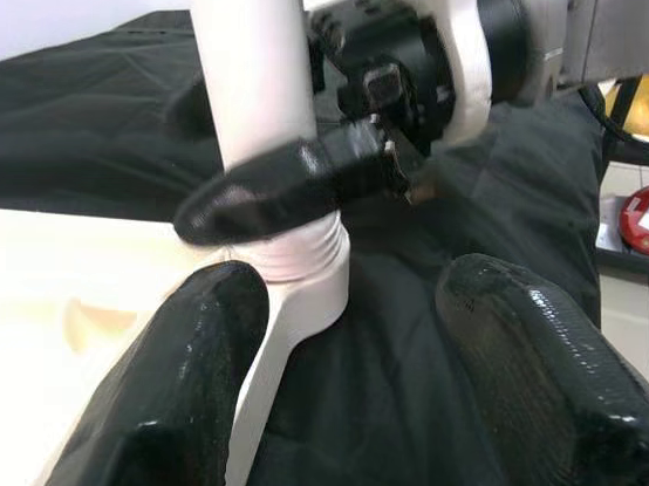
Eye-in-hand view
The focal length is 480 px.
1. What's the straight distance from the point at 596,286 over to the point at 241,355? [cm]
21.6 cm
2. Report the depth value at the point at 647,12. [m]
0.173 m
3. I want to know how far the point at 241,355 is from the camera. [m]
0.084 m
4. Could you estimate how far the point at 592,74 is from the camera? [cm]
18.6 cm
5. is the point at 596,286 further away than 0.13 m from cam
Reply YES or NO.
YES
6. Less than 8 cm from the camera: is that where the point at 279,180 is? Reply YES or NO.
NO
